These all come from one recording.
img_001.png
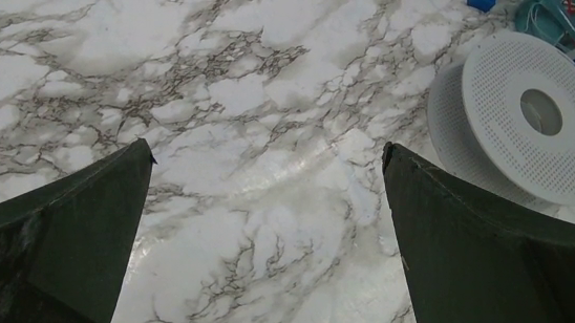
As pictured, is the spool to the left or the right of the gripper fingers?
right
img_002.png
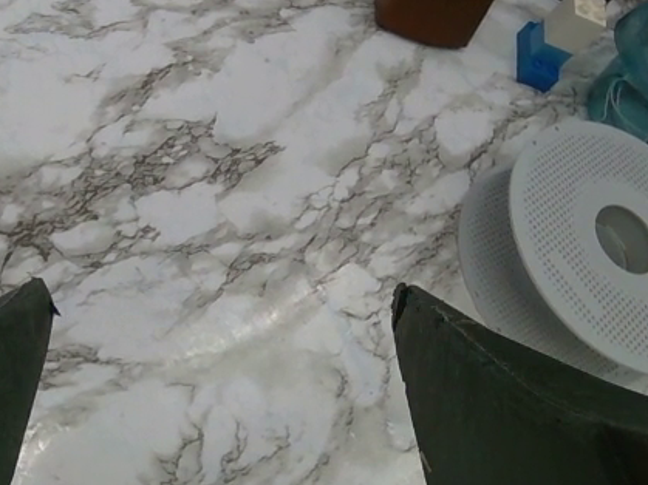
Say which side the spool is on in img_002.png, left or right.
right
